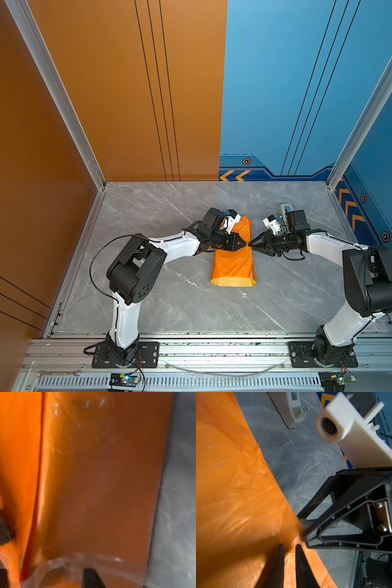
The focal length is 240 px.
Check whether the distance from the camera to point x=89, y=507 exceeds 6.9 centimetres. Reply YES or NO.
YES
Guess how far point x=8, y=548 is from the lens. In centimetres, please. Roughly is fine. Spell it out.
Eleven centimetres
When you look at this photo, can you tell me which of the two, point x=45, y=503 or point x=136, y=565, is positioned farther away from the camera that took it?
Point x=136, y=565
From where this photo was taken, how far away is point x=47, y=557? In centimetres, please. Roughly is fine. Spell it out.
Ten centimetres
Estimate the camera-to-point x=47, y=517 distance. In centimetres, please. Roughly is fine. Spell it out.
Nine centimetres
